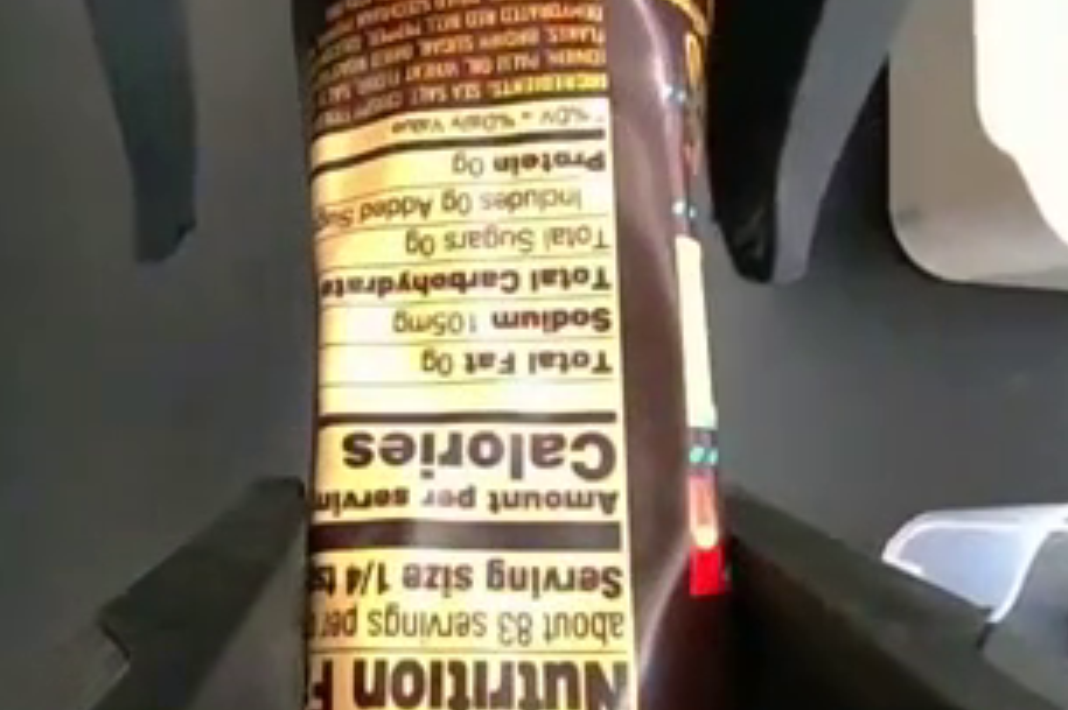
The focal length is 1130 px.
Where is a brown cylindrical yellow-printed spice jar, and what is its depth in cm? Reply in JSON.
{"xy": [526, 694], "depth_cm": 8.6}
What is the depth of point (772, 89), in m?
0.14
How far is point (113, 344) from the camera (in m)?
0.35
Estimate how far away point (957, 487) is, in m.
0.38
